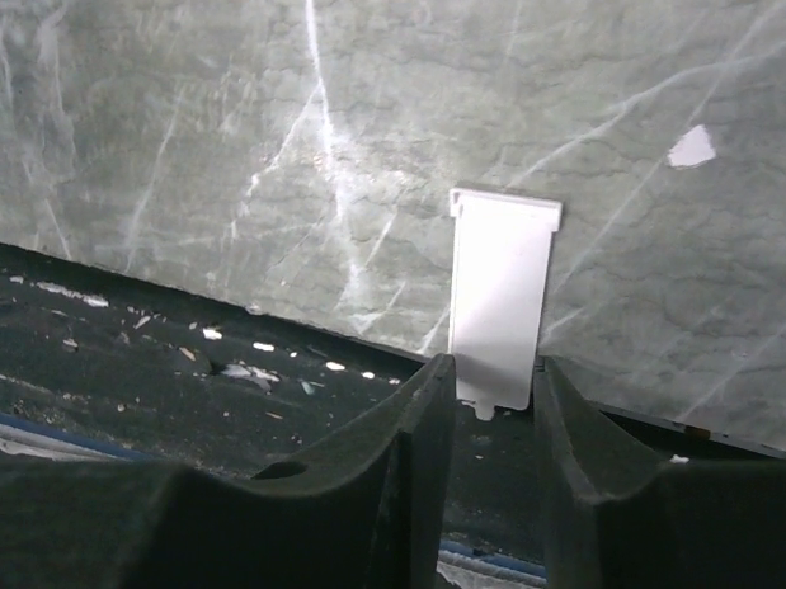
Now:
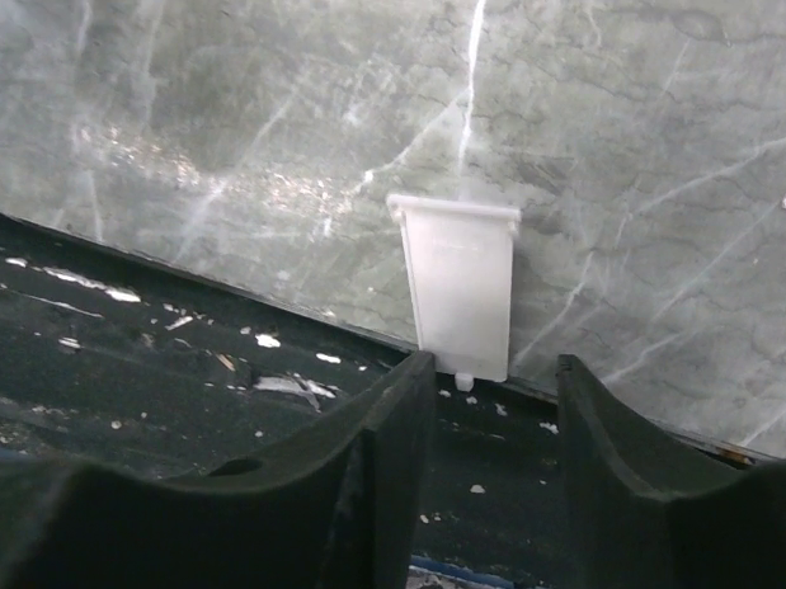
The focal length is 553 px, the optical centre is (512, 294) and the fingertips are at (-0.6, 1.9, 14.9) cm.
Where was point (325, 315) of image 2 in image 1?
[252, 309]
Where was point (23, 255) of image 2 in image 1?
[21, 274]
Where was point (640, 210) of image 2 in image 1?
[512, 183]
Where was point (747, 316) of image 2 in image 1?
[653, 285]
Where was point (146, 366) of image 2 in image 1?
[128, 359]
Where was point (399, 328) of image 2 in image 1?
[316, 317]
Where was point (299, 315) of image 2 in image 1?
[236, 309]
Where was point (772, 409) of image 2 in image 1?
[705, 382]
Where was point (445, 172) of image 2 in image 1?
[318, 168]
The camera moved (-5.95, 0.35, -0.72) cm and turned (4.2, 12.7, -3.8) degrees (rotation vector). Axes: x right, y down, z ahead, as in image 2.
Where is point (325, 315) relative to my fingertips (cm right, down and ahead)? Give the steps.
Same point in image 1: (252, 309)
Lens distortion: small
With the camera's turn undone = (252, 309) rotated by (-4.2, -12.7, 3.8) degrees = (78, 331)
Disparity in x = 78 - 325 = -247 px
Pixels from centre = 78 - 512 = -434 px
Depth = (focal length * move right - pixels from centre * move ahead) / disparity = (553 * (-5.95) - (-434) * (-0.72)) / (-247) = (-3290.35 - 312.48) / (-247) = -3602.83 / (-247) = 14.6 cm
Right of the camera = (x - centre x) * depth / focal length = (325 - 512) * 14.6 / 553 = -4.9 cm
Down from the camera = (y - centre y) * depth / focal length = (315 - 294) * 14.6 / 553 = 0.6 cm
Offset = (right, down, depth) - fingertips = (-4.9, 0.6, 14.6) - (-0.6, 1.9, 14.9) = (-4.3, -1.3, -0.3) cm
Would closing now pinch that exact spot? maybe
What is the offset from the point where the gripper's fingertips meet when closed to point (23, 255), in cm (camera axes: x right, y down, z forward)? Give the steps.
Same point in image 1: (21, 274)
Lens distortion: small
With the camera's turn undone = (21, 274) rotated by (-4.2, -12.7, 3.8) degrees = (-254, 268)
Disparity in x = -254 - 23 = -277 px
Pixels from centre = -254 - 512 = -766 px
Depth = (focal length * move right - pixels from centre * move ahead) / disparity = (553 * (-5.95) - (-766) * (-0.72)) / (-277) = (-3290.35 - 551.52) / (-277) = -3841.87 / (-277) = 13.9 cm
Right of the camera ≈ -12.5 cm
Down from the camera ≈ -1.0 cm
Offset = (right, down, depth) - fingertips = (-12.5, -1.0, 13.9) - (-0.6, 1.9, 14.9) = (-11.9, -2.9, -1.0) cm
Would closing now pinch that exact spot? no
